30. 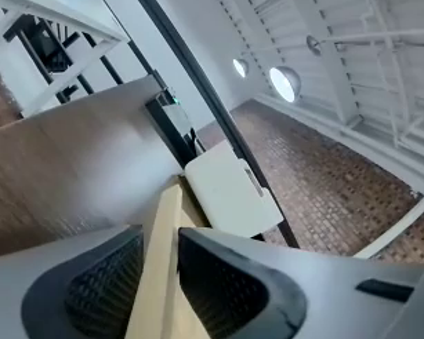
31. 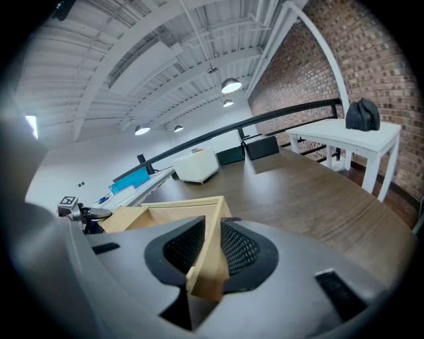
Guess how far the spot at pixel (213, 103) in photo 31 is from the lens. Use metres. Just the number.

4.962

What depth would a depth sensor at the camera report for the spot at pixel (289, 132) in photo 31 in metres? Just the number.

0.796

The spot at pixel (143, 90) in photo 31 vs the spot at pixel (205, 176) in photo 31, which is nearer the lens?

spot at pixel (205, 176) in photo 31

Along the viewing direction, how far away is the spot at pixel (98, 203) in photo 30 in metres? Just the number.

0.190

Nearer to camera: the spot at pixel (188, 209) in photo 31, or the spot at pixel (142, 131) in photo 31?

spot at pixel (188, 209) in photo 31

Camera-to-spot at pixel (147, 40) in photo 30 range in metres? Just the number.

4.353

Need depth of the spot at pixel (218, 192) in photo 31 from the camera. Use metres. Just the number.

0.323

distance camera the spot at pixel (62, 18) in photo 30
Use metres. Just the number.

0.320

